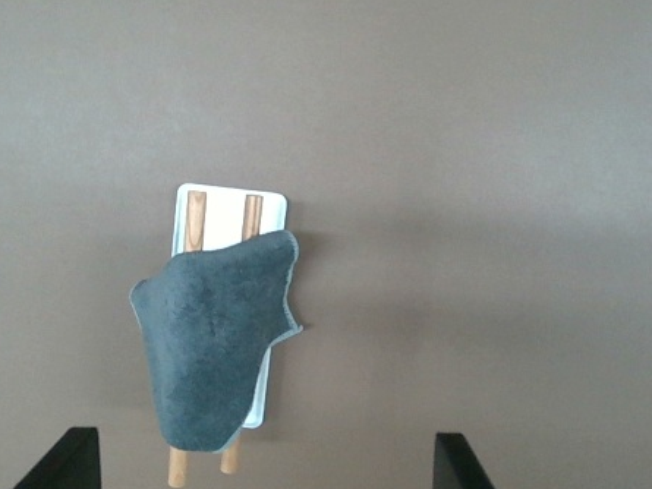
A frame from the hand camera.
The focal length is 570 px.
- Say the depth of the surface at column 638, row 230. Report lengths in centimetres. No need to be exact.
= 59
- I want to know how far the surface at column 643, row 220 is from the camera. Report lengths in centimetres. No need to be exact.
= 59
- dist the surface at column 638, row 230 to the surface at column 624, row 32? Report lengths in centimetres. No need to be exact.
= 20
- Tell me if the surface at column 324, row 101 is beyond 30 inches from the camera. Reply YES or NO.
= NO
